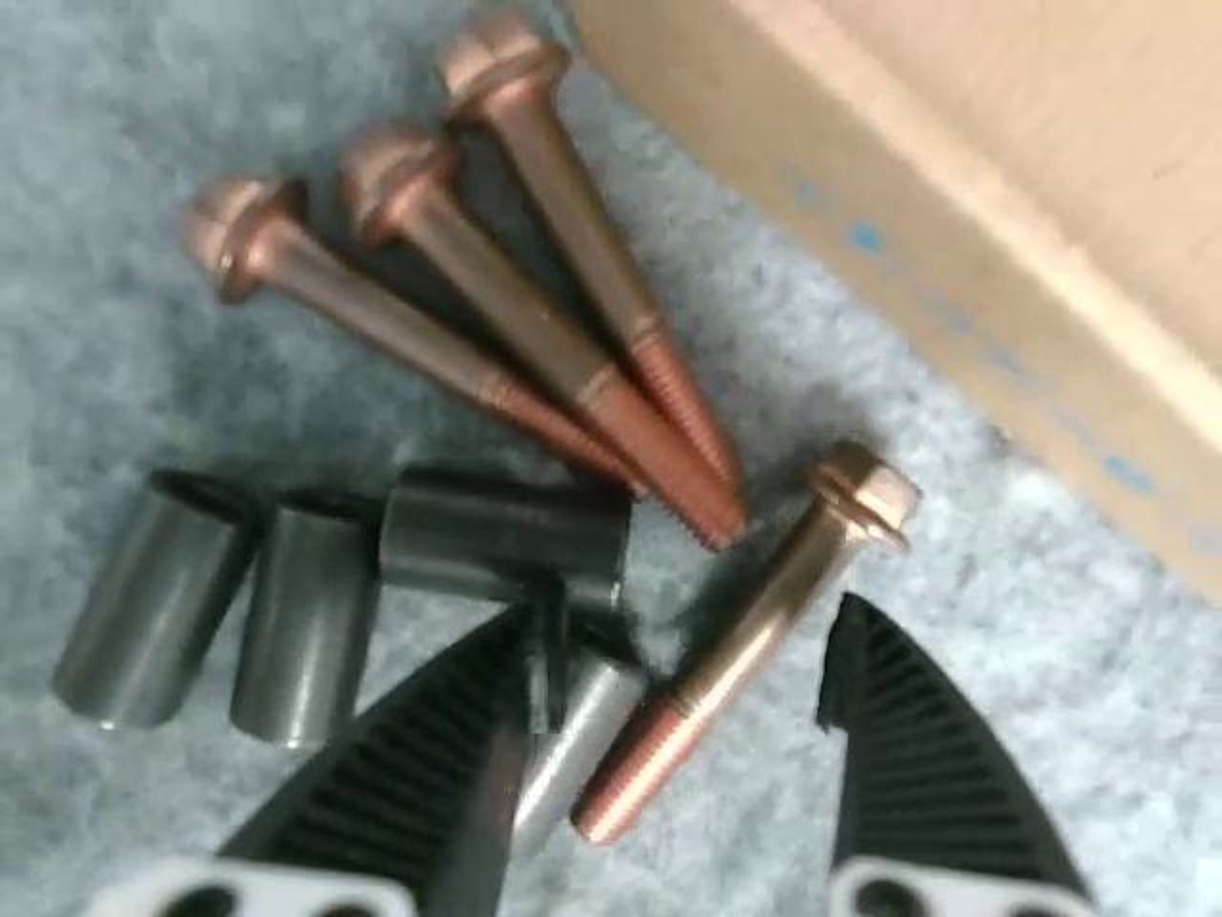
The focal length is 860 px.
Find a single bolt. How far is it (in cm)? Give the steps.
Pixel: (764, 633)
Opposite edges: (594, 771), (894, 467)
Span in pixels = sqrt((894 - 594)^2 + (771 - 467)^2) = 427 px
True span ≈ 6.5 cm
Depth = focal length * true span / span in pixels = 860 * 6.5 / 427 = 13.1 cm
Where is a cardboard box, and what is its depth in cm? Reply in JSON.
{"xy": [917, 230], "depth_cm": 9.1}
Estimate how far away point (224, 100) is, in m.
0.127
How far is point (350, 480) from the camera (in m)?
0.133
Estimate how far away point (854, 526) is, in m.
0.124
